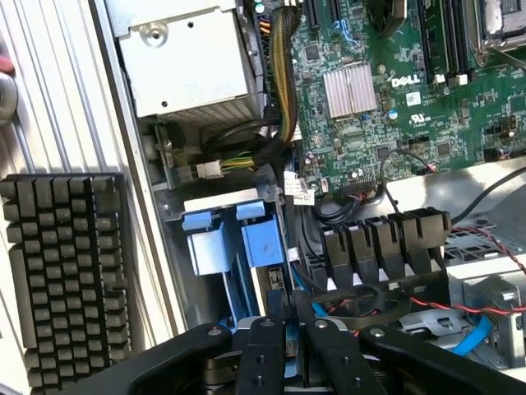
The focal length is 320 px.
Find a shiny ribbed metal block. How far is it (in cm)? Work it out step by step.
Position in the image: (349, 90)
Edges: (345, 67), (354, 113)
Apparent size = √((354 − 345)² + (113 − 67)²) = 47 px
Actual size ≈ 4.4 cm
Depth = focal length × actual size ÷ apparent size = 320 × 4.4 ÷ 47 = 30.0 cm
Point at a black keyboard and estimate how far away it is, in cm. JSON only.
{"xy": [68, 255], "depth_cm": 33.9}
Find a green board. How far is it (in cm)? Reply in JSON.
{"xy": [454, 117], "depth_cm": 31.2}
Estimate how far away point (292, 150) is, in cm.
27.9
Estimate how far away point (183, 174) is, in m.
0.205
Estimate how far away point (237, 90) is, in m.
0.174
